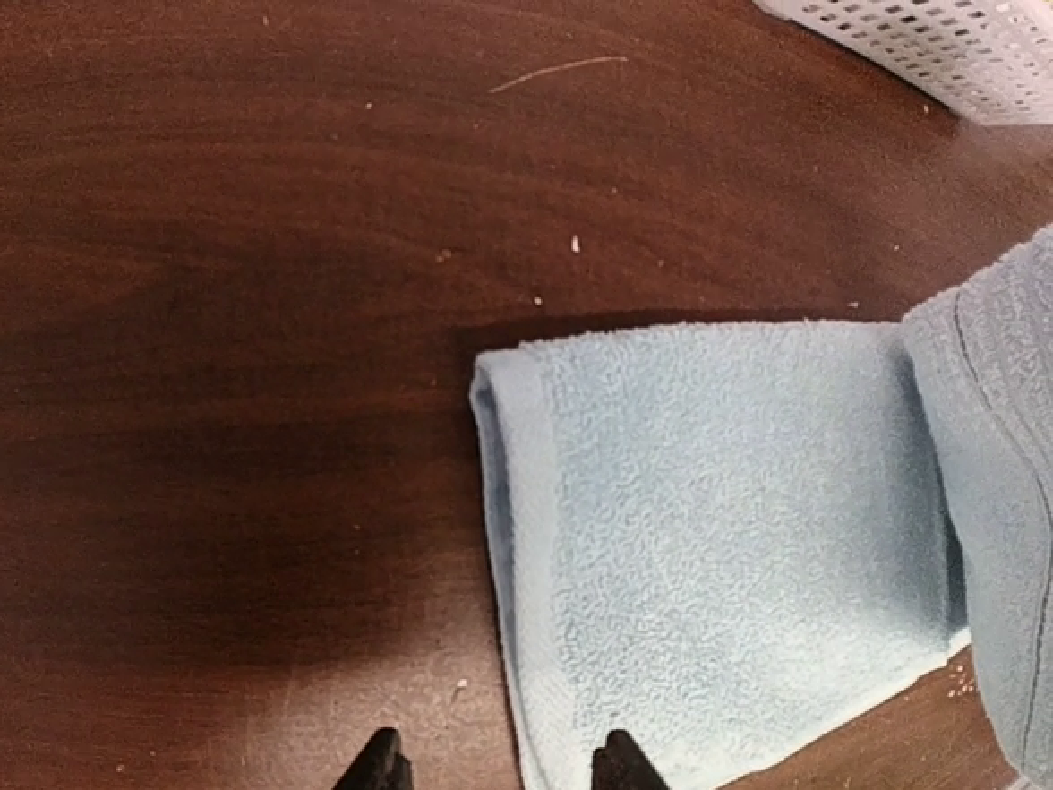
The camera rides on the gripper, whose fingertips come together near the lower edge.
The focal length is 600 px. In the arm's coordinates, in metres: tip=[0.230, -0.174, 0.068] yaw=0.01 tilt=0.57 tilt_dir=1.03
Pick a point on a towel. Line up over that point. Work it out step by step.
Towel: at (727, 561)
Spot straight below the gripper: (428, 658)
Error right in the image ≈ 0.088 m
Error up in the image ≈ 0.022 m
Image right, in the arm's axes = (cos(yaw), sin(yaw)) = (cos(0.01), sin(0.01)) = (1.000, 0.010)
Image up, in the arm's axes = (-sin(yaw), cos(yaw)) = (-0.010, 1.000)
Move = error right × image right + error up × image up = 0.088 × (1.000, 0.010) + 0.022 × (-0.010, 1.000) = (0.088, 0.023) m
Goal = tip + move = (0.230, -0.174) + (0.088, 0.023) = (0.318, -0.151) m
Distance to move = √(0.088² + 0.023²) = 0.091 m
Lined up before the move (within 0.02 m)? 0.091 ≥ 0.02, so no
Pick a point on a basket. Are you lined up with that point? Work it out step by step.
Basket: at (942, 47)
Spot straight below the gripper: (428, 658)
Error right in the image ≈ 0.204 m
Error up in the image ≈ 0.229 m
Image right, in the arm's axes = (cos(yaw), sin(yaw)) = (cos(0.01), sin(0.01)) = (1.000, 0.010)
Image up, in the arm's axes = (-sin(yaw), cos(yaw)) = (-0.010, 1.000)
Move = error right × image right + error up × image up = 0.204 × (1.000, 0.010) + 0.229 × (-0.010, 1.000) = (0.202, 0.231) m
Goal = tip + move = (0.230, -0.174) + (0.202, 0.231) = (0.432, 0.057) m
Distance to move = √(0.202² + 0.231²) = 0.307 m
Lined up (within 0.02 m)? 0.307 ≥ 0.02, so no
